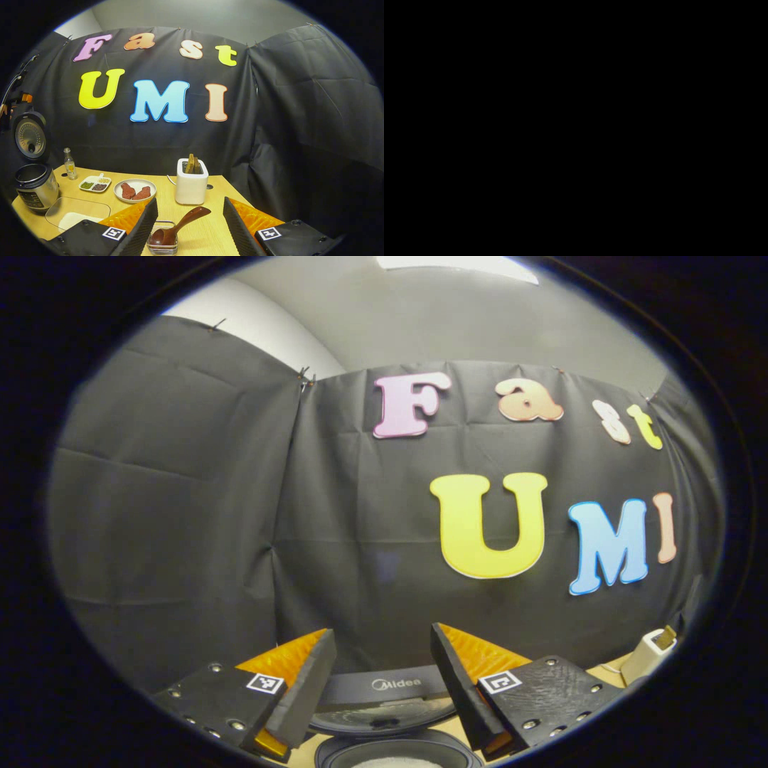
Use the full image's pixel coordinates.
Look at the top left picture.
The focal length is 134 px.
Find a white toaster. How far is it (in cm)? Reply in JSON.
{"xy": [191, 185], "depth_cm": 46.5}
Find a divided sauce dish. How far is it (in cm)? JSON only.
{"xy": [95, 184], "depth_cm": 50.8}
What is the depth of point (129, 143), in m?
0.758
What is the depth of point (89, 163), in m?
0.694
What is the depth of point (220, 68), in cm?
84.1
